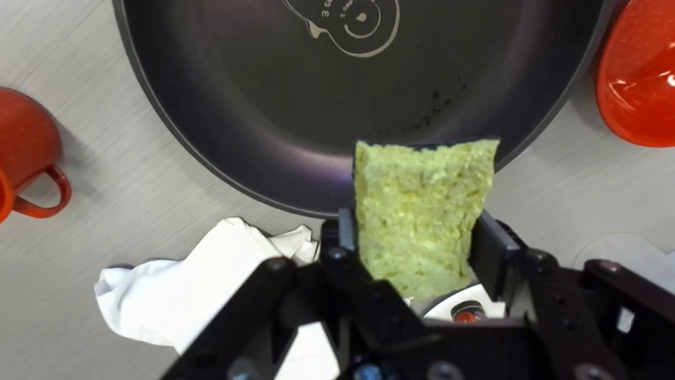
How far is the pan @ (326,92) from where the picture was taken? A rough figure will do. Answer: 33 centimetres
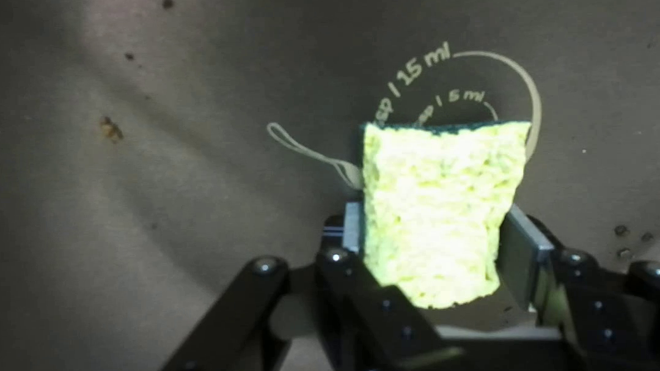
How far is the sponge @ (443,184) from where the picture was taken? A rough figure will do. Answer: 14 centimetres
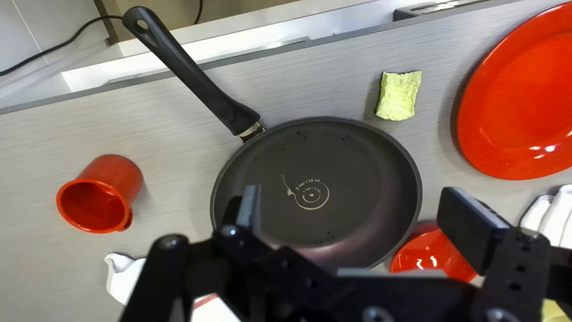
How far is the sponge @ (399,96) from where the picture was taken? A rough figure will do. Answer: 45 centimetres
